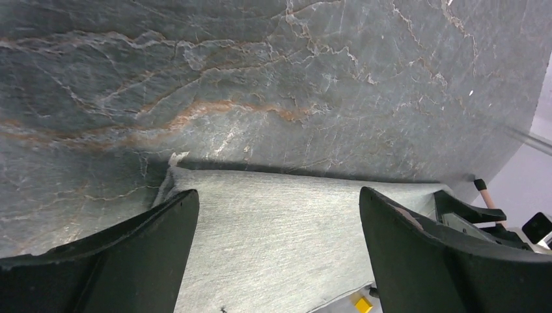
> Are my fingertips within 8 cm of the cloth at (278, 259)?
Nope
